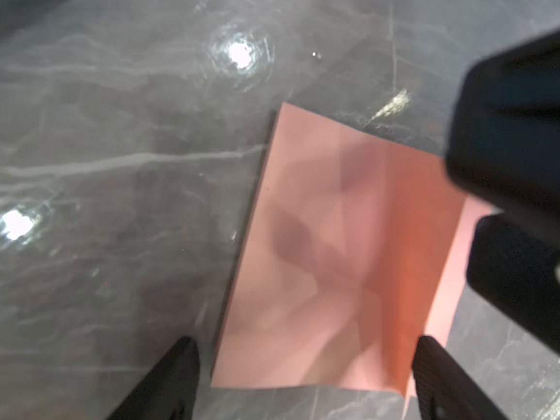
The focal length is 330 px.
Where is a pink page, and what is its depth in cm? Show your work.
Location: (352, 268)
Edge pixels: (324, 383), (390, 142)
Size in the image = sqrt((390 - 324)^2 + (383 - 142)^2) = 250 px
Physical size: about 8.0 cm
Distance = focal length * physical size / size in the image = 330 * 8.0 / 250 = 10.6 cm
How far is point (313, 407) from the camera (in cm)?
11.2
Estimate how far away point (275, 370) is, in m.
0.105
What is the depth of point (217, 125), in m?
0.096
